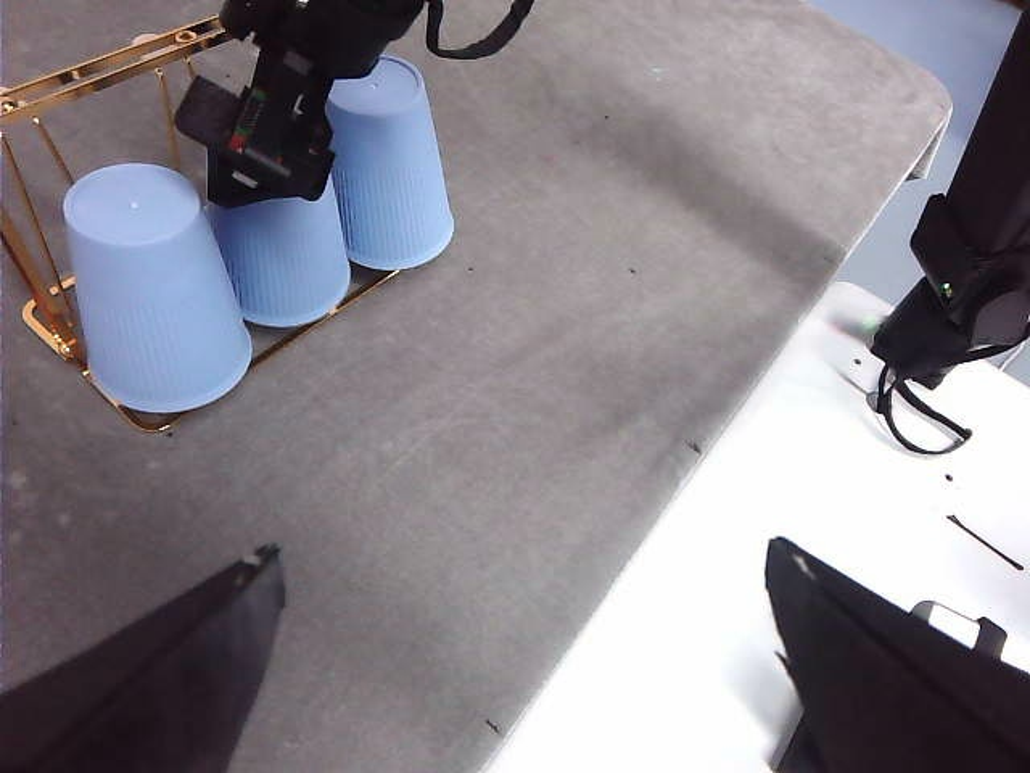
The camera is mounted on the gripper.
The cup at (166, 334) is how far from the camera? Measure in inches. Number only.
13.9
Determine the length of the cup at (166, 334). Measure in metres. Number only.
0.125
